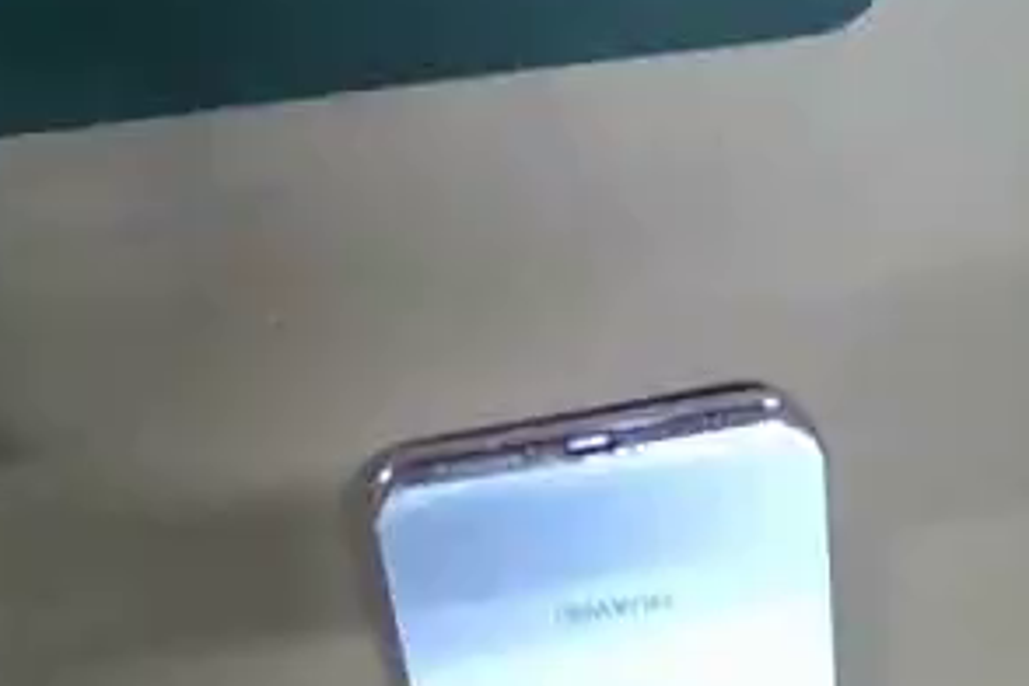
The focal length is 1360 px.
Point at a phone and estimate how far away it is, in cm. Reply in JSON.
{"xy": [600, 579], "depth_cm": 22.9}
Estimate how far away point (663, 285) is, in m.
0.223
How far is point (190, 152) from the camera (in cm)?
21.1
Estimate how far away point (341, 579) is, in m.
0.242
